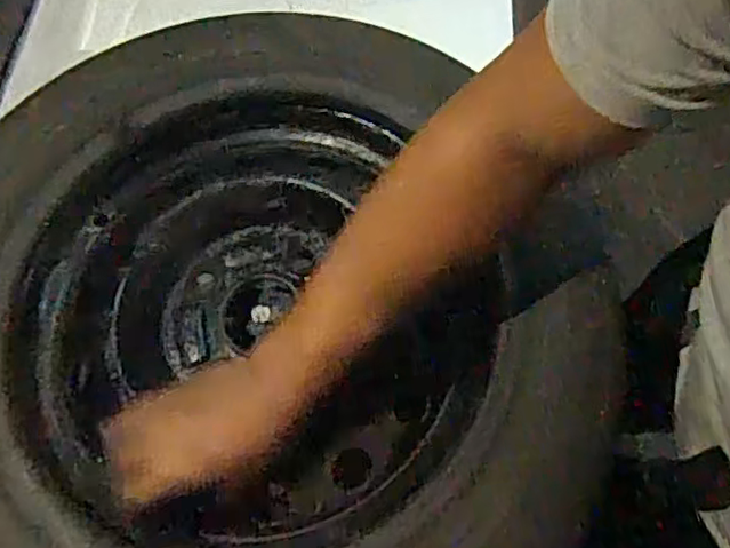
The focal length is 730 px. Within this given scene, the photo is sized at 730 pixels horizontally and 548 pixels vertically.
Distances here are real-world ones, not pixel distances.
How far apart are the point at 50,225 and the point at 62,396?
0.128 metres

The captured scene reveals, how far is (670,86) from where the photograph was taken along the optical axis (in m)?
0.305

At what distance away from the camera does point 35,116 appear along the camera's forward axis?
58.0 cm

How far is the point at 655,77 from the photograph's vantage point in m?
0.303

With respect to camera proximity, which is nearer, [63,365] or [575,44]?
[575,44]

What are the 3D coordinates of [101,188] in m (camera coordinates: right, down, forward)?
(-0.208, -0.071, 0.588)

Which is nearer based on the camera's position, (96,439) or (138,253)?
(96,439)

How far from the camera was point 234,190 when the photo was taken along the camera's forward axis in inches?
23.53

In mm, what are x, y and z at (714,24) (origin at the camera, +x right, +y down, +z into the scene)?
(140, -100, 272)

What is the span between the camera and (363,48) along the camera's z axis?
0.595 m

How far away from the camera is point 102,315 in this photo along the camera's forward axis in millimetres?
576

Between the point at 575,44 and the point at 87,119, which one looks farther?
the point at 87,119

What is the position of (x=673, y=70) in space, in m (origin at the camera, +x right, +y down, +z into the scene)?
(0.134, -0.088, 0.297)

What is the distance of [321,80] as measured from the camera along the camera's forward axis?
0.585m

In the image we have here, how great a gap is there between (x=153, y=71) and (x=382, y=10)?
324 mm

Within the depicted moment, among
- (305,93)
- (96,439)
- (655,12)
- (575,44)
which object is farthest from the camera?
(305,93)

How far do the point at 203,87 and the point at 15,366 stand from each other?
245 millimetres

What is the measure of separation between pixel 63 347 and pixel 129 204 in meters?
0.116

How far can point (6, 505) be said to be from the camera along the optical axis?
49.7cm

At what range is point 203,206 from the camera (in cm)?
59.6

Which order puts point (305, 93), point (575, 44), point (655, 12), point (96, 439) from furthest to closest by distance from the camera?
point (305, 93) → point (96, 439) → point (575, 44) → point (655, 12)

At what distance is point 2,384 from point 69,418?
50 mm

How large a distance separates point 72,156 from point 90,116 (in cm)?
3.5
